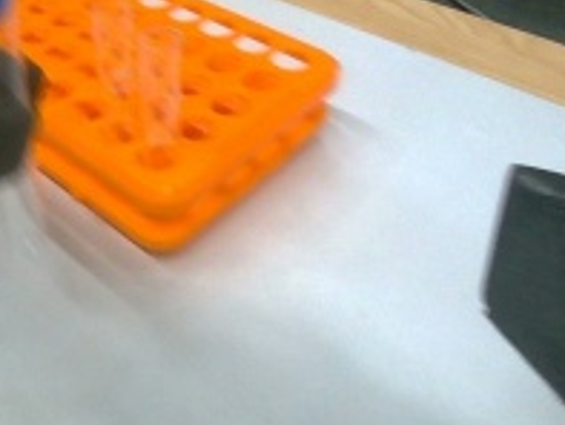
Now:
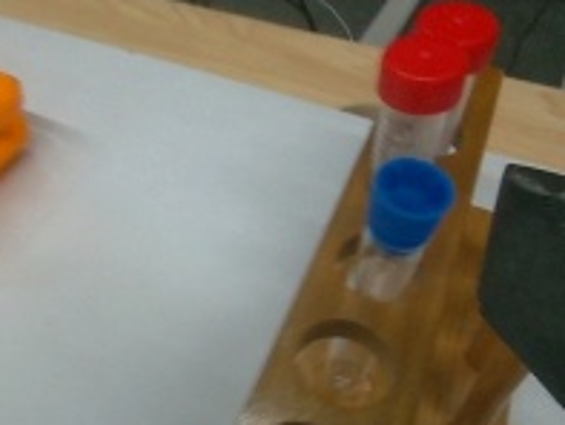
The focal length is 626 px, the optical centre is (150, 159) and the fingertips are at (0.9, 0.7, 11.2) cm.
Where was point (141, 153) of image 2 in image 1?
[440, 156]
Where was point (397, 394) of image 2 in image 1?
out of view
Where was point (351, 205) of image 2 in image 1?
out of view
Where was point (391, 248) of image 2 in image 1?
out of view
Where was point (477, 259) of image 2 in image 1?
out of view
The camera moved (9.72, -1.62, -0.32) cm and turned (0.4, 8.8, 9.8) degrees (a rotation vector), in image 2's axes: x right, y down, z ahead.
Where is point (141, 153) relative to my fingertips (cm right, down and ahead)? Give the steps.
Same point in image 1: (440, 156)
Lens distortion: small
Without the rotation = (440, 156) rotated by (-0.4, -8.8, -9.8) degrees = (327, 122)
Shift in x = 327 − 141 = 186 px
Pixels from centre = 327 − 150 = 177 px
Depth = (focal length × move right − pixels from centre × move ahead) ÷ shift = (626 × 9.72 − 177 × (-0.32)) ÷ 186 = (6084.72 − (-56.64)) ÷ 186 = 6141.36 ÷ 186 = 33.0 cm
Right of the camera = (x − centre x) × depth ÷ focal length = (141 − 150) × 33.0 ÷ 626 = -0.5 cm
Down from the camera = (y − centre y) × depth ÷ focal length = (153 − 159) × 33.0 ÷ 626 = -0.3 cm
From the fingertips = (right, down, depth) − fingertips = (-0.5, -0.3, 33.0) − (0.9, 0.7, 11.2) = (-1.4, -1.0, 21.8) cm
Between the fingers? no
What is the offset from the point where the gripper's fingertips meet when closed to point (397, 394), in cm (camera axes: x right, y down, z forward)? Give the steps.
Same point in image 1: out of view, so can't triangulate
Estimated depth ≈ 13.9 cm
Right of the camera = (x − centre x) × depth ÷ focal length = (397 − 150) × 13.9 ÷ 626 = 5.5 cm
Down from the camera = (y − centre y) × depth ÷ focal length = (394 − 159) × 13.9 ÷ 626 = 5.2 cm
From the fingertips = (right, down, depth) − fingertips = (5.5, 5.2, 13.9) − (0.9, 0.7, 11.2) = (4.6, 4.5, 2.7) cm
Between the fingers? no
